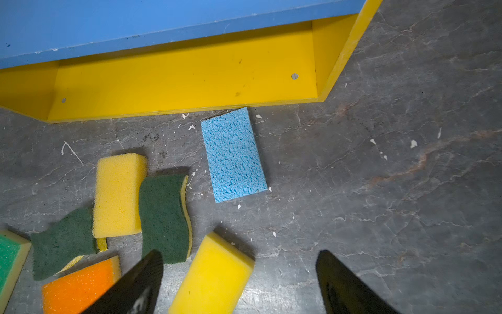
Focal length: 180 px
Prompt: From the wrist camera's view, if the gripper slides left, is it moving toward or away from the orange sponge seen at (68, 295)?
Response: toward

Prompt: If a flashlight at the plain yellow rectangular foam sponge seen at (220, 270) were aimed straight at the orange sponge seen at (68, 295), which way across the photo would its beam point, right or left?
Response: left

